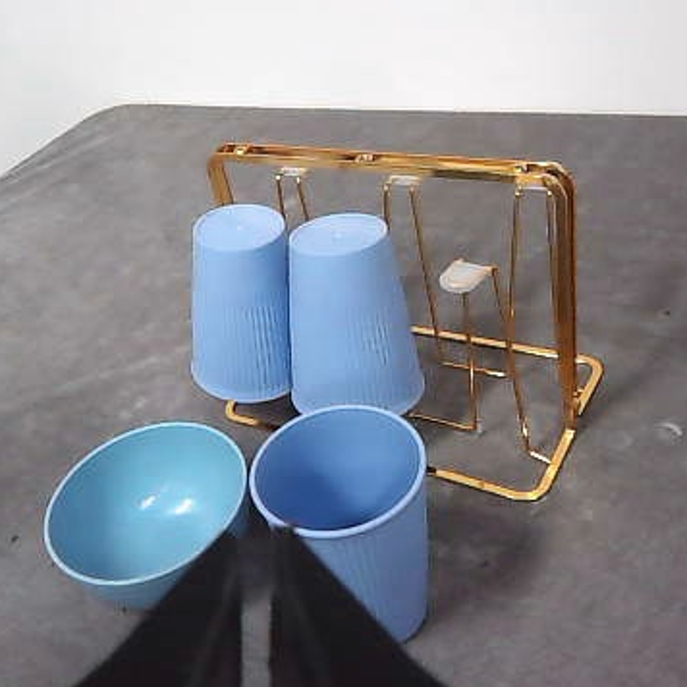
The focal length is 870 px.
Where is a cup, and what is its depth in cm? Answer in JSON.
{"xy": [338, 477], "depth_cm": 44.8}
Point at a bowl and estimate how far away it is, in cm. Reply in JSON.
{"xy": [149, 498], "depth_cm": 53.8}
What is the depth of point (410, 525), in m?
0.39
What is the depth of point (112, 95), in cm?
118.9
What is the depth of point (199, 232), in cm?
52.4
